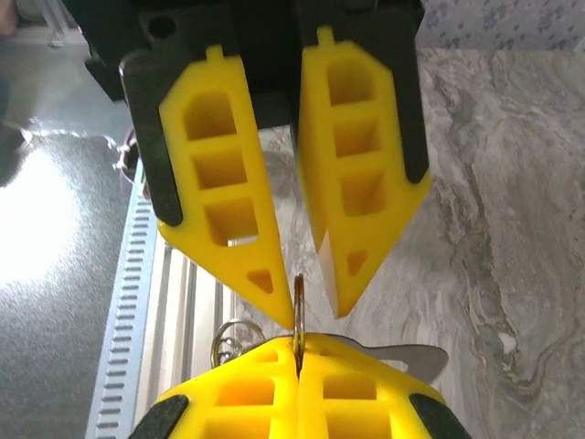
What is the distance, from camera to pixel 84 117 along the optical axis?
0.504m

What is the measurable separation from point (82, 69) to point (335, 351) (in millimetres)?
644

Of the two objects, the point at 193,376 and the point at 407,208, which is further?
the point at 193,376

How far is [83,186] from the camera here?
0.447 meters

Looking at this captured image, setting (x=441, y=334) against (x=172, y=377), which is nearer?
(x=172, y=377)

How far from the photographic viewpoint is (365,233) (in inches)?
3.25

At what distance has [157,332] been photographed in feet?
1.190

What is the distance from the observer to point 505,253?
437 millimetres

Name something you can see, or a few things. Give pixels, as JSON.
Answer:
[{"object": "thin metal keyring", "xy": [299, 303]}, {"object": "silver key", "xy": [416, 358]}, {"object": "smaller ring", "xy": [228, 334]}]

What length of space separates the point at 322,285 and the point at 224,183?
1.074 feet

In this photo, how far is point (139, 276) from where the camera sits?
0.392 metres

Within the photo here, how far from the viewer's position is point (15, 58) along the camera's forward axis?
0.558 metres

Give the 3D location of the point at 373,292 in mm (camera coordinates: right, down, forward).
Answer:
(89, 81, 400)

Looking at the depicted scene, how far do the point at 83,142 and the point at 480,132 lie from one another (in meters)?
0.578

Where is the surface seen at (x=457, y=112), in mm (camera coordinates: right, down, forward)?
(261, -171, 566)

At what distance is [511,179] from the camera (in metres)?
0.501

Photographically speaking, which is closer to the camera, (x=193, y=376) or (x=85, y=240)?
(x=193, y=376)

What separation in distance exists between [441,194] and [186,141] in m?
0.458
